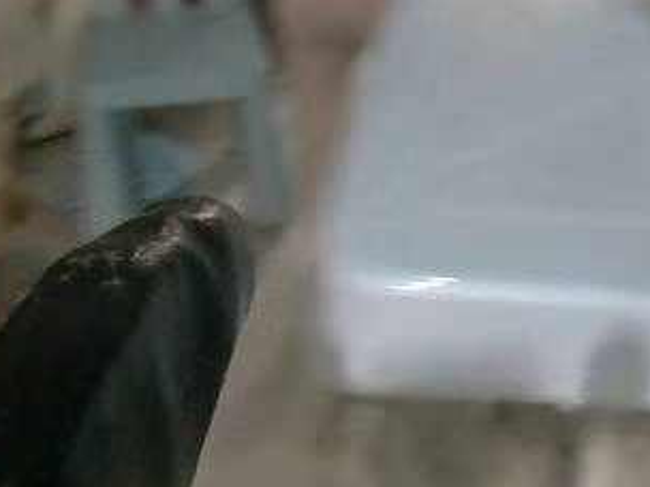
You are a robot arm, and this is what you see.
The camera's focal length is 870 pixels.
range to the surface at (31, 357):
7.1 cm
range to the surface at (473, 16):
39.9 cm
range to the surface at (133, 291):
7.7 cm
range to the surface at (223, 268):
9.5 cm
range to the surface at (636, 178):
28.5 cm
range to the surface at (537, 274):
24.3 cm
